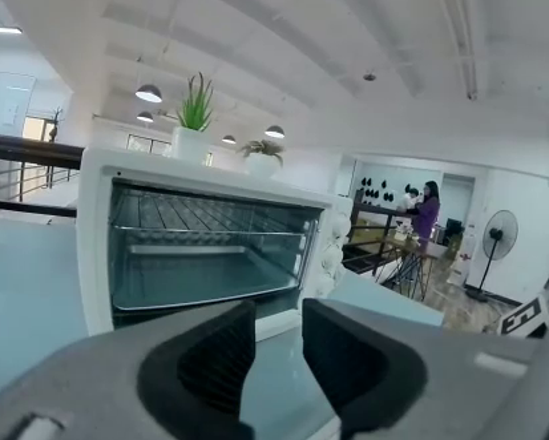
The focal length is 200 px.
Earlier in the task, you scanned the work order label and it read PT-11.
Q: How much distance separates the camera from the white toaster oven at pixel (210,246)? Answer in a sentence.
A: It's about 48.2 cm away.
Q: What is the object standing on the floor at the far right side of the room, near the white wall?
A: It is a black standing fan.
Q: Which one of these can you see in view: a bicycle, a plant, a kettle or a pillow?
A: Plant
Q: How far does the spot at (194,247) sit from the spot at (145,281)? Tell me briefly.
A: Close to 17.2 cm.
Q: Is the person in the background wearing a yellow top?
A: No, it's purple.
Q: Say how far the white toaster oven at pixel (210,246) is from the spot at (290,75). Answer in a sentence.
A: I get 466.8 cm.
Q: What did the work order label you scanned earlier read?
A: PT-11
